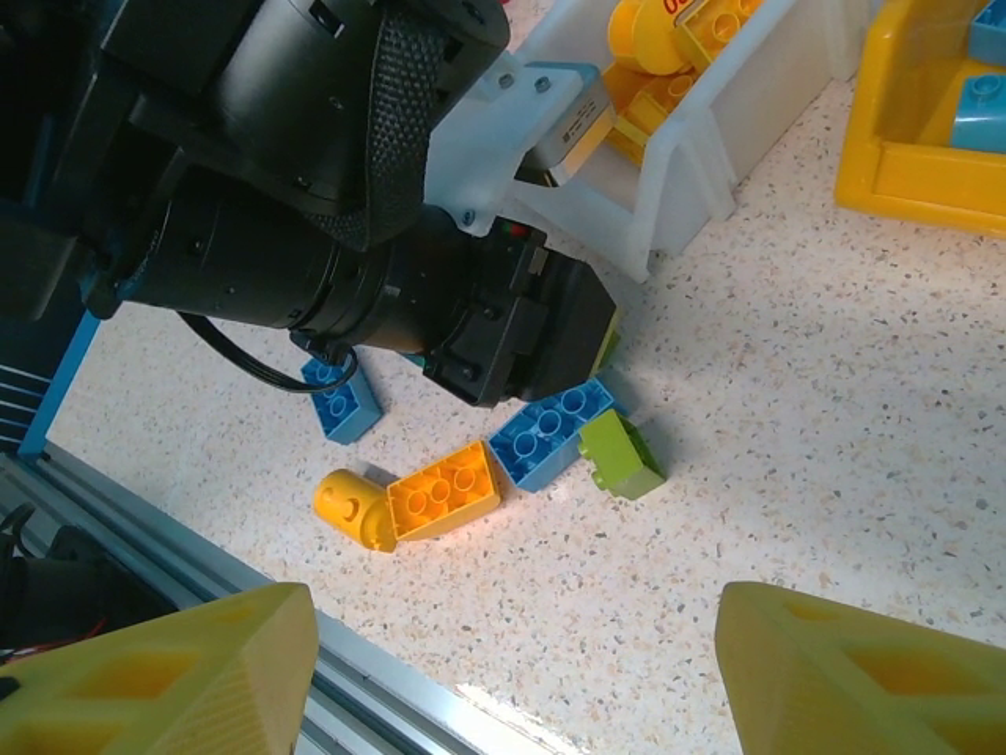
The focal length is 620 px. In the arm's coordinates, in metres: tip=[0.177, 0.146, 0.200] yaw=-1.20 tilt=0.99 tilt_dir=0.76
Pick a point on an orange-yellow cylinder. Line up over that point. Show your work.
Orange-yellow cylinder: at (348, 508)
Where the gripper would land: (756, 637)
Offset right in the picture ≈ -0.196 m
Offset up in the picture ≈ 0.069 m
Picture right, in the arm's axes = (cos(yaw), sin(yaw)) = (cos(-1.20), sin(-1.20)) = (0.362, -0.932)
Picture up, in the arm's axes = (-sin(yaw), cos(yaw)) = (0.932, 0.362)
Move = offset right × picture right + offset up × picture up = -0.196 × (0.362, -0.932) + 0.069 × (0.932, 0.362) = (-0.007, 0.208) m
Target = tip + move = (0.177, 0.146) + (-0.007, 0.208) = (0.170, 0.354) m
Distance to move = √((-0.007)² + 0.208²) = 0.208 m
Lined up to begin with (within 0.02 m)? 0.208 ≥ 0.02, so no
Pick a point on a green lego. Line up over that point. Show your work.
Green lego: at (621, 453)
Where the gripper would land: (756, 637)
Offset right in the picture ≈ -0.038 m
Offset up in the picture ≈ 0.075 m
Picture right, in the arm's axes = (cos(yaw), sin(yaw)) = (cos(-1.20), sin(-1.20)) = (0.362, -0.932)
Picture up, in the arm's axes = (-sin(yaw), cos(yaw)) = (0.932, 0.362)
Move = offset right × picture right + offset up × picture up = -0.038 × (0.362, -0.932) + 0.075 × (0.932, 0.362) = (0.056, 0.063) m
Target = tip + move = (0.177, 0.146) + (0.056, 0.063) = (0.233, 0.209) m
Distance to move = √(0.056² + 0.063²) = 0.084 m
Lined up to begin with (within 0.02 m)? 0.084 ≥ 0.02, so no
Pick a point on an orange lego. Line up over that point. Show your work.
Orange lego: at (444, 488)
Where the gripper would land: (756, 637)
Offset right in the picture ≈ -0.144 m
Offset up in the picture ≈ 0.077 m
Picture right, in the arm's axes = (cos(yaw), sin(yaw)) = (cos(-1.20), sin(-1.20)) = (0.362, -0.932)
Picture up, in the arm's axes = (-sin(yaw), cos(yaw)) = (0.932, 0.362)
Move = offset right × picture right + offset up × picture up = -0.144 × (0.362, -0.932) + 0.077 × (0.932, 0.362) = (0.020, 0.162) m
Target = tip + move = (0.177, 0.146) + (0.020, 0.162) = (0.197, 0.308) m
Distance to move = √(0.020² + 0.162²) = 0.163 m
Lined up to begin with (within 0.02 m)? 0.163 ≥ 0.02, so no
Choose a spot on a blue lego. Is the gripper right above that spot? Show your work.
Blue lego: at (552, 434)
Where the gripper would land: (756, 637)
Offset right in the picture ≈ -0.076 m
Offset up in the picture ≈ 0.093 m
Picture right, in the arm's axes = (cos(yaw), sin(yaw)) = (cos(-1.20), sin(-1.20)) = (0.362, -0.932)
Picture up, in the arm's axes = (-sin(yaw), cos(yaw)) = (0.932, 0.362)
Move = offset right × picture right + offset up × picture up = -0.076 × (0.362, -0.932) + 0.093 × (0.932, 0.362) = (0.059, 0.104) m
Target = tip + move = (0.177, 0.146) + (0.059, 0.104) = (0.236, 0.250) m
Distance to move = √(0.059² + 0.104²) = 0.120 m
Lined up (within 0.02 m)? 0.120 ≥ 0.02, so no
